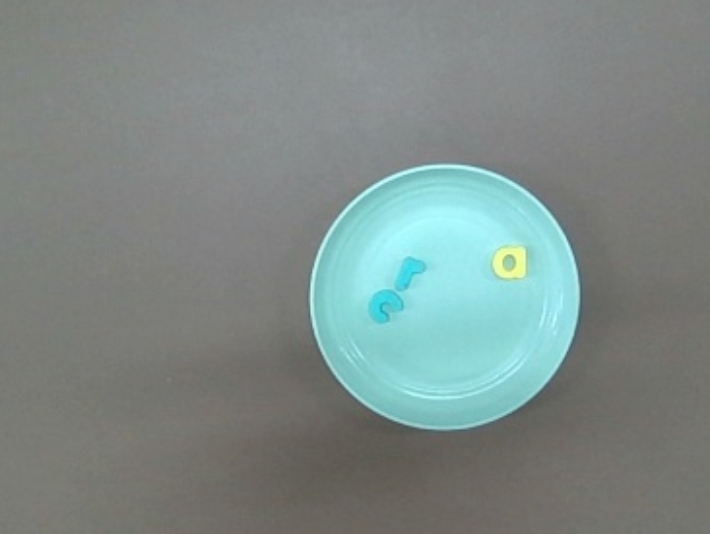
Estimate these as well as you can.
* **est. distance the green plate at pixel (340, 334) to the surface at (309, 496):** 0.138 meters
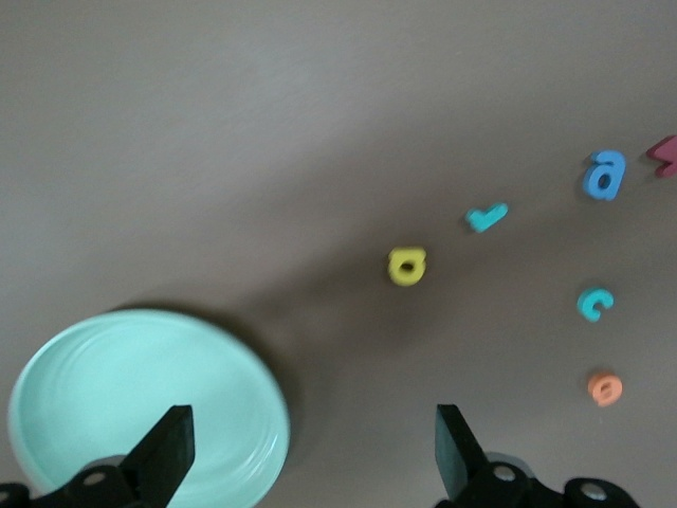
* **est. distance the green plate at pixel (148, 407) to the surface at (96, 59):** 0.248 meters
